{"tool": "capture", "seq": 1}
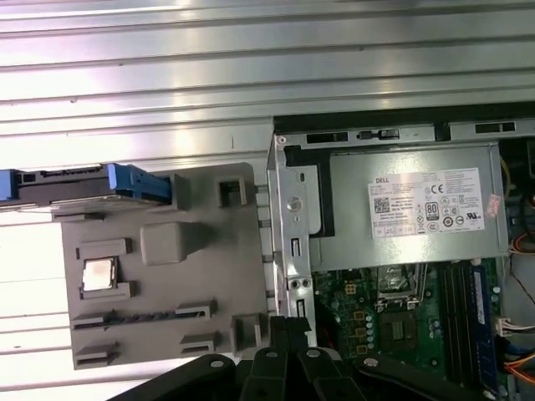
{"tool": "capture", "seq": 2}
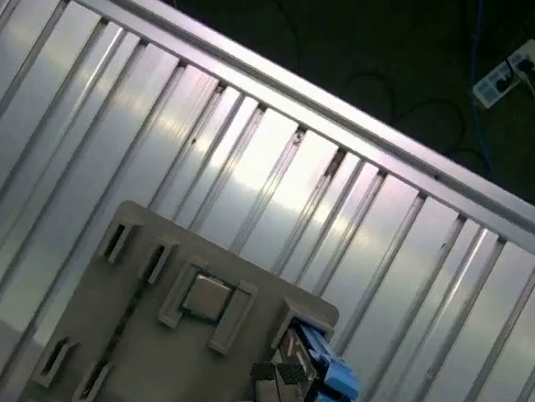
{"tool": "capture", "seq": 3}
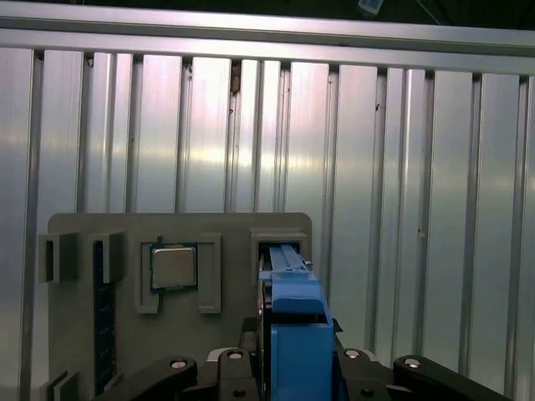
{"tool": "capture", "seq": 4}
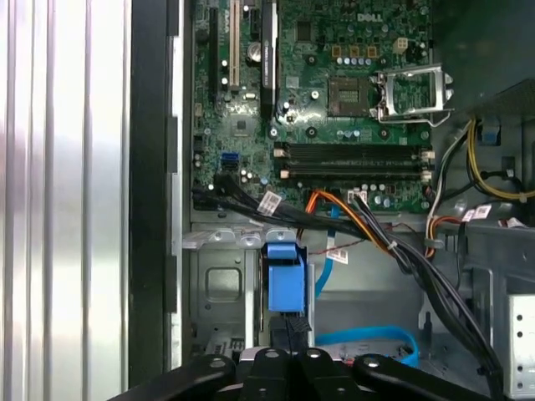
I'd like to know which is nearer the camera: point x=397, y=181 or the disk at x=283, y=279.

the disk at x=283, y=279

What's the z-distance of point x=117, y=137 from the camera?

348 millimeters

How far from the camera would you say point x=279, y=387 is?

97 millimeters

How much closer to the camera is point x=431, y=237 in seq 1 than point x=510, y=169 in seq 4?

133 millimeters

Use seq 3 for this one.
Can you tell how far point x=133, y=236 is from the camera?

257 millimeters

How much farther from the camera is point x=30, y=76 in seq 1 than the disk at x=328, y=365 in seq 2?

159 millimeters

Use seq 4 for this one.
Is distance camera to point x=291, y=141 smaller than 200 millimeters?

no

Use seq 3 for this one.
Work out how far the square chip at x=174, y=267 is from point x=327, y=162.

147 millimeters

